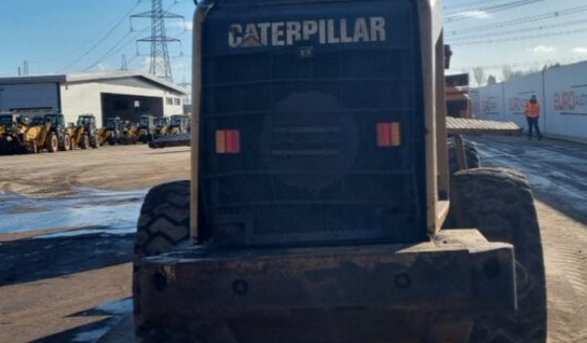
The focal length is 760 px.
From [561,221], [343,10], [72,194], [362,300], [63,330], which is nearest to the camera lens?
[362,300]

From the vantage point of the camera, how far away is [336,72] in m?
4.36

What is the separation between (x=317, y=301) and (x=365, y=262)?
0.97 ft

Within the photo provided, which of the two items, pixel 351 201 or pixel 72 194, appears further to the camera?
pixel 72 194

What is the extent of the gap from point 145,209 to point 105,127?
48.9m

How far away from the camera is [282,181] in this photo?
4386mm

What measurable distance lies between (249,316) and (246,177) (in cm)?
95

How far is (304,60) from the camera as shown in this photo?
14.3 ft

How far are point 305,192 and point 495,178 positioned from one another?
1247 millimetres

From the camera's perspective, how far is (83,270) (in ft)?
28.6

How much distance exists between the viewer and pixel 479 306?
374 centimetres

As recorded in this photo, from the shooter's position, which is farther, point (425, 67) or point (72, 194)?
point (72, 194)

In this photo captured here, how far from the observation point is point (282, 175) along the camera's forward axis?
438 centimetres

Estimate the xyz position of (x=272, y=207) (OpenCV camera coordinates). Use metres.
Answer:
(-0.12, 0.21, 4.39)

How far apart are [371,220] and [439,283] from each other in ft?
2.36

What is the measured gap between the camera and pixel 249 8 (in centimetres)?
447

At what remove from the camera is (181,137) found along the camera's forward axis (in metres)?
6.22

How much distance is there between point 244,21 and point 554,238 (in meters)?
6.07

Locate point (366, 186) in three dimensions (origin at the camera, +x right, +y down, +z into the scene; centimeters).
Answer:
(41, 8, 434)

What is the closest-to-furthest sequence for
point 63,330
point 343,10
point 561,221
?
point 343,10
point 63,330
point 561,221

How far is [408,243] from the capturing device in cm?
411

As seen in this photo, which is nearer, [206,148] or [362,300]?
[362,300]

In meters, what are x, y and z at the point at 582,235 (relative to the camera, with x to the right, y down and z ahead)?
(3.49, 0.77, 9.34)
